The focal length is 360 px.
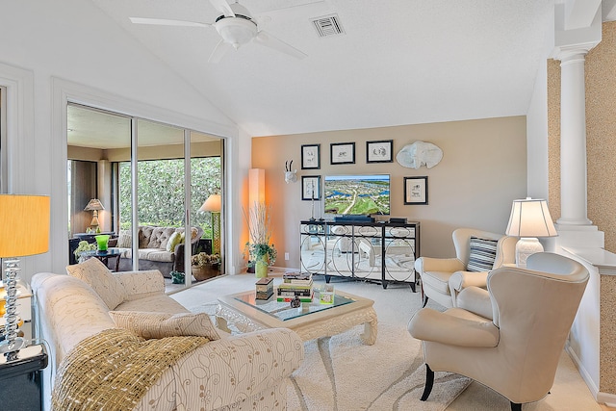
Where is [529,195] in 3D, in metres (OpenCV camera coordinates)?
(2.69, -0.12, 4.41)

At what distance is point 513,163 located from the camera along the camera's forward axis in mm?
4668

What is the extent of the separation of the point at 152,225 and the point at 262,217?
1865mm

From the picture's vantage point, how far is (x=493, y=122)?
4.74m

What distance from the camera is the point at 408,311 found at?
12.7 feet

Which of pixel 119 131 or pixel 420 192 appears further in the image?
pixel 420 192

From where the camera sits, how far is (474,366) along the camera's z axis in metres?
1.97

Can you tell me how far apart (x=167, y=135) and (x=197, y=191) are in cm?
87

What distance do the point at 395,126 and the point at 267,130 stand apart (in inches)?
80.0

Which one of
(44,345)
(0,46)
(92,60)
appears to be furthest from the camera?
(92,60)

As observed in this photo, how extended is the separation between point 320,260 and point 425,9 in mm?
3368

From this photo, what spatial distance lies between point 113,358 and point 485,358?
1.77m

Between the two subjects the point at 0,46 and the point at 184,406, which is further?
the point at 0,46

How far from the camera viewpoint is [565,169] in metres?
3.11

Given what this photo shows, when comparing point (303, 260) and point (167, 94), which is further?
point (303, 260)

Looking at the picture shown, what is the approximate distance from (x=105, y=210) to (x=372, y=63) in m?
3.37

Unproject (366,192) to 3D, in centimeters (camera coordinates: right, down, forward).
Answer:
(84, -18, 528)

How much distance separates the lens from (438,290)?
3516 mm

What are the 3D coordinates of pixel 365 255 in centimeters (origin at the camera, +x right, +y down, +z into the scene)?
(78, 68, 494)

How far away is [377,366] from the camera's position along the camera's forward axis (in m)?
2.61

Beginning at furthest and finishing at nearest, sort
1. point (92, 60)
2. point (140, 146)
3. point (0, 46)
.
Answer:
point (140, 146) → point (92, 60) → point (0, 46)

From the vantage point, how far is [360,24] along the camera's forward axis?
3469 mm

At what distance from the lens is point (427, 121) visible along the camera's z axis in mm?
5035
